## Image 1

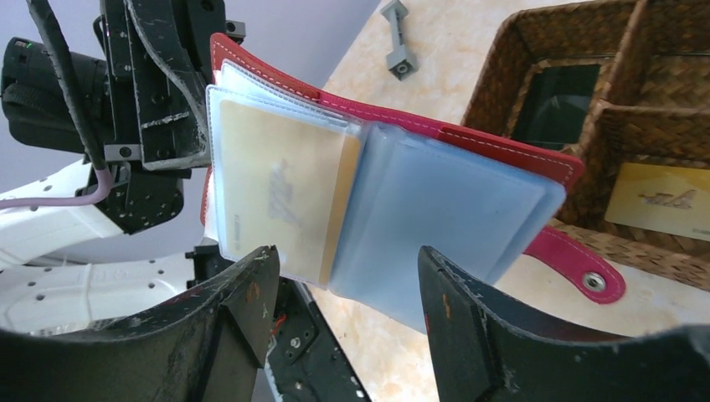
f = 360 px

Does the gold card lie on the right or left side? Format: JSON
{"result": "right"}
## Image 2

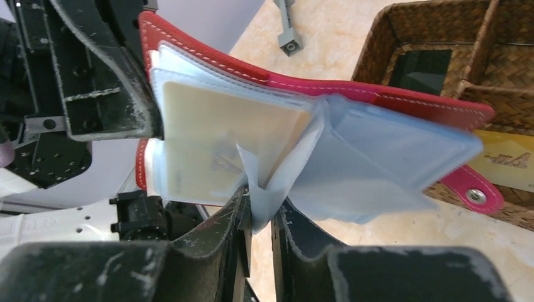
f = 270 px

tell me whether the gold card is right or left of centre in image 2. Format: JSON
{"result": "right"}
